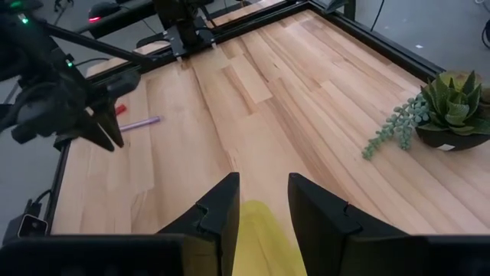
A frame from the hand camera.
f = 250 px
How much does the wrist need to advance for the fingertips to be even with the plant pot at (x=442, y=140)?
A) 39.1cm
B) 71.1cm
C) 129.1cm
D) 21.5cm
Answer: D) 21.5cm
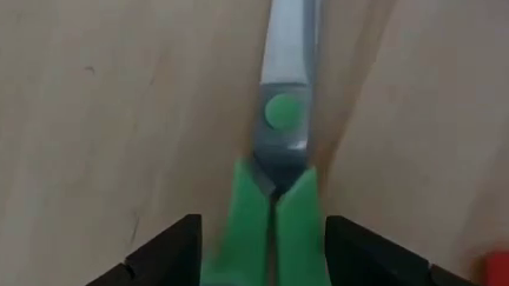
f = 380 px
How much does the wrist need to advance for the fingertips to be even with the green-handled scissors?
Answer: 1.1cm
